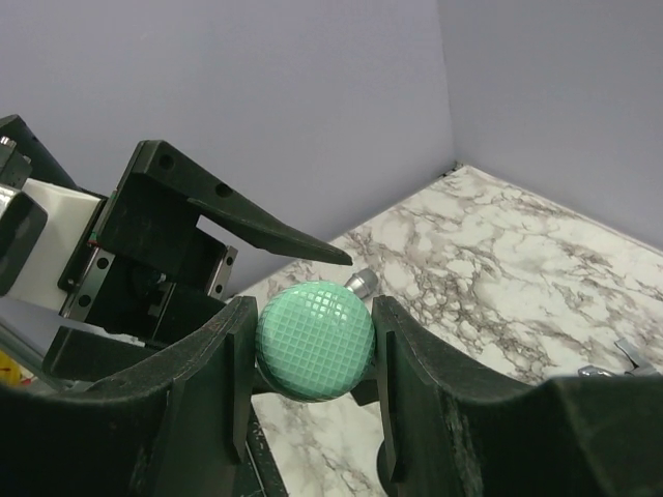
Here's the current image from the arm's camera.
Question: nearer the camera? point x=348, y=363 or point x=215, y=437
Answer in a sentence.
Answer: I'd say point x=215, y=437.

Question: i need the depth for point x=463, y=210
Round it. Tell me briefly.
Answer: Close to 90 cm.

Question: Out of point x=24, y=176 and point x=621, y=434, which is closer in? Answer in a sentence.
Answer: It's point x=621, y=434.

Question: If I'm looking through this camera, how far away is point x=534, y=100? Round it. Answer in a sentence.
Answer: It's 76 cm away.

Question: Depth of point x=319, y=98 from the viewer? Round it. Tell me briefly.
Answer: 82 cm or so.

Question: Compute the norm of the vector from point x=215, y=437 to point x=534, y=100. Round it. Answer in a sentence.
Answer: My estimate is 84 cm.

